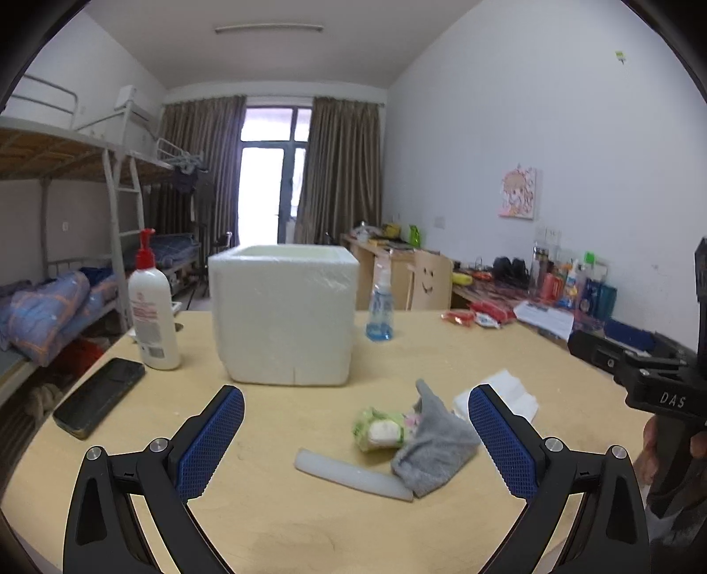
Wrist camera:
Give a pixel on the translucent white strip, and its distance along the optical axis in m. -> x=354, y=475, 0.203 m
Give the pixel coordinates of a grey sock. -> x=435, y=451
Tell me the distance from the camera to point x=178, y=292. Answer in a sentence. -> The range from the camera to point x=178, y=292 is 2.810 m.
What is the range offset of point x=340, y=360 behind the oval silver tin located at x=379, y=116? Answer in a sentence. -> I can't tell, because I don't see any oval silver tin.
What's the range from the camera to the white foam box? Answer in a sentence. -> The depth at the white foam box is 0.302 m.
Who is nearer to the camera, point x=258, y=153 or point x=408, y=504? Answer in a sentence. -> Between point x=258, y=153 and point x=408, y=504, the one closer to the camera is point x=408, y=504.
